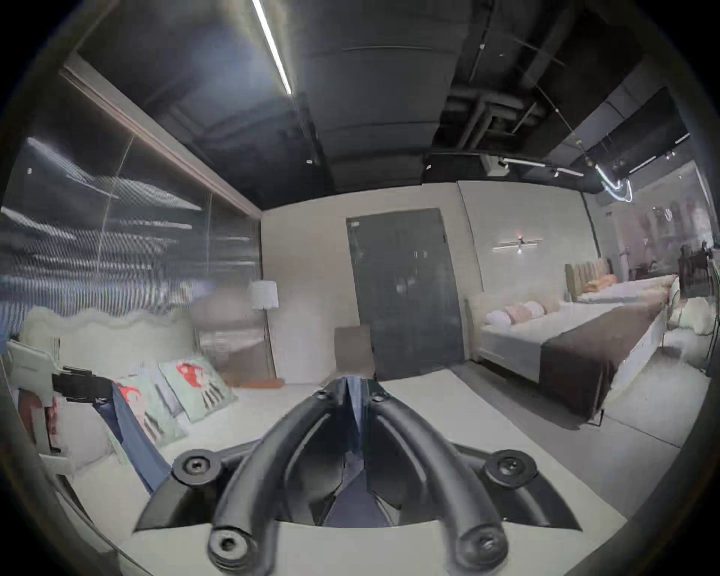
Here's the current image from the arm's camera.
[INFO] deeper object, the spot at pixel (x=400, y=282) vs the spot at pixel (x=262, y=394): the spot at pixel (x=400, y=282)
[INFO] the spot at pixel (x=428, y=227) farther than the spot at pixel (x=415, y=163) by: 0.48 meters
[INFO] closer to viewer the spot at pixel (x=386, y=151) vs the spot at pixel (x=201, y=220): the spot at pixel (x=201, y=220)
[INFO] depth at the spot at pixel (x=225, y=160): 2.72 meters
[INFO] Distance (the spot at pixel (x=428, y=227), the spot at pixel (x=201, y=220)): 2.98 meters
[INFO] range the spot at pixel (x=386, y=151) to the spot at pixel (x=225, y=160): 2.69 meters
